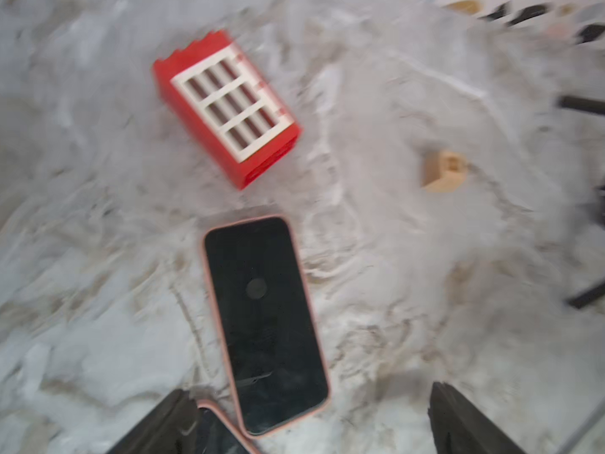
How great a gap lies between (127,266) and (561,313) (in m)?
0.455

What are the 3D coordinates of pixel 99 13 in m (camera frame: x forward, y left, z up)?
(0.235, 0.157, 0.155)

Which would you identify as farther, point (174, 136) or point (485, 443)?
point (174, 136)

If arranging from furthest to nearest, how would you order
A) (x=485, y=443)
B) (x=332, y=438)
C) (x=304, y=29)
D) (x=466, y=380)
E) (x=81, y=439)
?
(x=304, y=29) → (x=466, y=380) → (x=332, y=438) → (x=81, y=439) → (x=485, y=443)

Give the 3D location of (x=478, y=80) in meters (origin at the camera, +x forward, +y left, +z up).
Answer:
(0.358, -0.223, 0.171)

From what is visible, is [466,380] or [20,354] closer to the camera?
[20,354]

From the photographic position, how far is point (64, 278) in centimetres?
19.3

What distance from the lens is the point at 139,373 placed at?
0.194 metres

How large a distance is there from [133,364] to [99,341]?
2.6 cm

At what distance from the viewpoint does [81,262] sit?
0.648 ft

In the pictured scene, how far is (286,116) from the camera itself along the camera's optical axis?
0.229m

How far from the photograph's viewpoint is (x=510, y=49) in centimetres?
39.0

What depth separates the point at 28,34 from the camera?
217 millimetres

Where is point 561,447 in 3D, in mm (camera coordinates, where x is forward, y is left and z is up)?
(286, -280, -223)

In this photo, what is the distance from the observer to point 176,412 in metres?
0.082

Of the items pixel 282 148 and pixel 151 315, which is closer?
pixel 151 315

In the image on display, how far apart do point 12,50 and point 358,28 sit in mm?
294

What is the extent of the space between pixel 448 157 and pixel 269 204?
182mm

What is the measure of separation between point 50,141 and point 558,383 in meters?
0.521

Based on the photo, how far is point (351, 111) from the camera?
289 mm

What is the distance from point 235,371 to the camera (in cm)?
20.3

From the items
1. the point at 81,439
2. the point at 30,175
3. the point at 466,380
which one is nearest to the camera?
the point at 81,439

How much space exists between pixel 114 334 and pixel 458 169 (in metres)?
0.317
